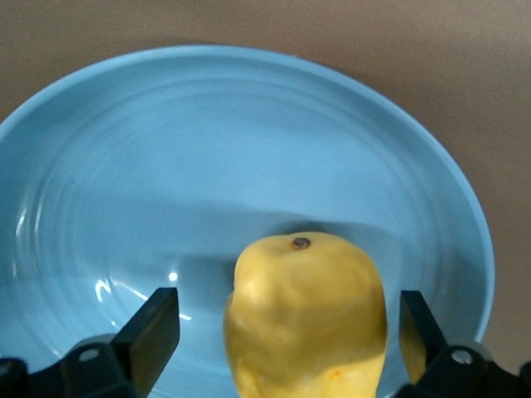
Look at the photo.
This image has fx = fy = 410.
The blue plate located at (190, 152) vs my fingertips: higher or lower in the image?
higher
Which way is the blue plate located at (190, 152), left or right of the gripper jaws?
left
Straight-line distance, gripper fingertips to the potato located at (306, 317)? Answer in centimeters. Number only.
3.9
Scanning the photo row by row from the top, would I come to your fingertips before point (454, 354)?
yes
